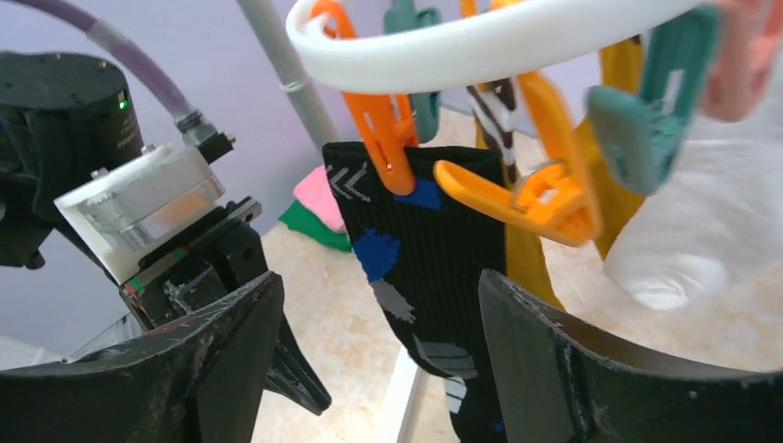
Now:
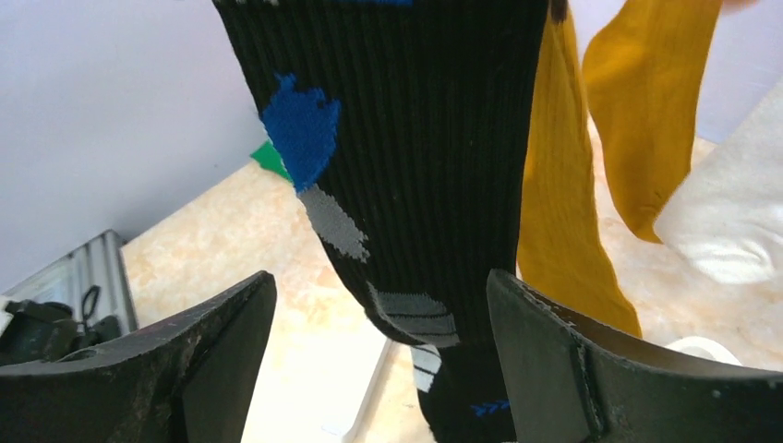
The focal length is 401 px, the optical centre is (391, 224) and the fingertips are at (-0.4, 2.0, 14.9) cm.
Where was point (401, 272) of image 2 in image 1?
[436, 329]
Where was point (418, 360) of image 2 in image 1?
[449, 388]
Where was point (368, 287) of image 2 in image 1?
[414, 338]
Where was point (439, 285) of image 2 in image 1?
[462, 337]
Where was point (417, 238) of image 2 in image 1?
[445, 309]
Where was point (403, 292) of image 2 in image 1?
[437, 341]
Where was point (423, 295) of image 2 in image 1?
[451, 344]
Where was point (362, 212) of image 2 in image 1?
[411, 294]
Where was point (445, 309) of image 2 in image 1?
[466, 353]
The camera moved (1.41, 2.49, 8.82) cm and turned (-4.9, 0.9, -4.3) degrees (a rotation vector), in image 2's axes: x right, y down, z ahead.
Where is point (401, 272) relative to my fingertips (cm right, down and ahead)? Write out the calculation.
Match in image 1: (436, 329)
Lens distortion: small
Corrected for the turn = (436, 329) rotated by (4.9, -0.9, 4.3) degrees = (422, 296)
Parallax in y = 296 - 272 = 24 px
Pixels from centre = 296 - 224 = 72 px
Depth = (focal length * move down - pixels from centre * move ahead) / parallax = (401 * 2.49 - 72 * 8.82) / 24 = (998.49 - 635.04) / 24 = 363.45 / 24 = 15.1 cm
Right of the camera = (x - centre x) * depth / focal length = (401 - 391) * 15.1 / 401 = 0.4 cm
Down from the camera = (y - centre y) * depth / focal length = (272 - 224) * 15.1 / 401 = 1.8 cm
From the fingertips = (right, down, depth) - fingertips = (0.4, 1.8, 15.1) - (-0.4, 2.0, 14.9) = (0.8, -0.2, 0.2) cm
Between the fingers? yes
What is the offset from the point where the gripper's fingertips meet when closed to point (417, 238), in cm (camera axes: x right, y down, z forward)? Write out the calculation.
Match in image 1: (445, 309)
Lens distortion: small
Corrected for the turn = (445, 309) rotated by (4.9, -0.9, 4.3) degrees = (433, 277)
Parallax in y = 277 - 238 = 39 px
Pixels from centre = 277 - 224 = 53 px
Depth = (focal length * move down - pixels from centre * move ahead) / parallax = (401 * 2.49 - 53 * 8.82) / 39 = (998.49 - 467.46) / 39 = 531.03 / 39 = 13.6 cm
Right of the camera = (x - centre x) * depth / focal length = (417 - 391) * 13.6 / 401 = 0.9 cm
Down from the camera = (y - centre y) * depth / focal length = (238 - 224) * 13.6 / 401 = 0.5 cm
From the fingertips = (right, down, depth) - fingertips = (0.9, 0.5, 13.6) - (-0.4, 2.0, 14.9) = (1.3, -1.5, -1.3) cm
Between the fingers? no
